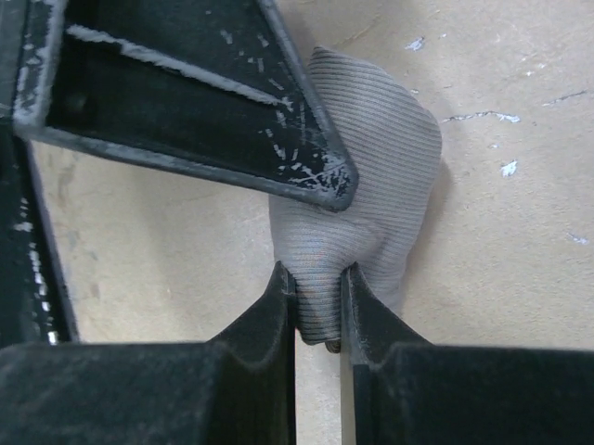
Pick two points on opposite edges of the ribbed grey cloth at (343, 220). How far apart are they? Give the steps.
True span ≈ 9.3 cm
Edge pixels: (310, 343), (384, 71)
Apparent span = √((384 − 310)² + (343 − 71)²) = 282 px
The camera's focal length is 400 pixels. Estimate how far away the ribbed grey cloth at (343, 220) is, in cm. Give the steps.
Distance = focal length × true span / apparent span = 400 × 9.3 / 282 = 13.2 cm
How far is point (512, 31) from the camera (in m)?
0.17
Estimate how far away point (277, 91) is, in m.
0.10
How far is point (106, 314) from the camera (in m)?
0.21
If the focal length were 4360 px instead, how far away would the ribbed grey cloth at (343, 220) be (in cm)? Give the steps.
Distance = focal length × true span / apparent span = 4360 × 9.3 / 282 = 143.8 cm
